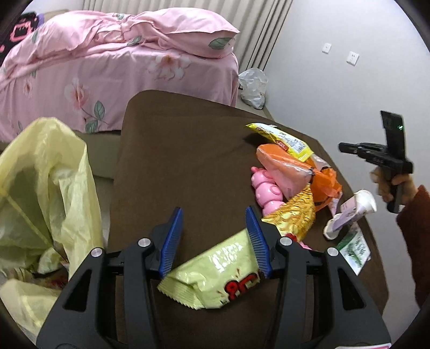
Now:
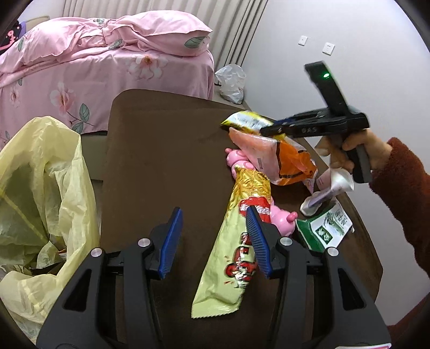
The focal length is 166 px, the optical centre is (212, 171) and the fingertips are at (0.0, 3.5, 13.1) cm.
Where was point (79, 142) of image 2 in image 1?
[85, 150]
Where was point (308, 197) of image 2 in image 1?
[330, 221]
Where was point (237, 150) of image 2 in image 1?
[263, 171]
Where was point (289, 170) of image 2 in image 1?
[319, 197]
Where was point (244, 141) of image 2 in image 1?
[272, 163]
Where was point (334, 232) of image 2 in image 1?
[353, 264]
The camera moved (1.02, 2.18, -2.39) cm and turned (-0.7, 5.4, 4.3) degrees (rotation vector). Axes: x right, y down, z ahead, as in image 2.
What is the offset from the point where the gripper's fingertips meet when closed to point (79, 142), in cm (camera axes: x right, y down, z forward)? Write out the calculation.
Same point in image 1: (85, 150)
Lens distortion: too large to triangulate
Estimated depth ≈ 13.4 cm
Right of the camera ≈ -14.6 cm
Down from the camera ≈ -3.1 cm
From the fingertips = (right, down, depth) - fingertips = (-14.6, -3.1, 13.4) - (0.0, 3.5, 13.1) = (-14.6, -6.6, 0.3) cm
Between the fingers? no
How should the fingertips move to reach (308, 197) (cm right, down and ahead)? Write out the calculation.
Same point in image 1: (330, 221)
Lens distortion: too large to triangulate
Estimated depth ≈ 23.6 cm
Right of the camera ≈ 15.6 cm
Down from the camera ≈ 4.3 cm
From the fingertips = (right, down, depth) - fingertips = (15.6, 4.3, 23.6) - (0.0, 3.5, 13.1) = (15.6, 0.8, 10.5) cm
Between the fingers? no
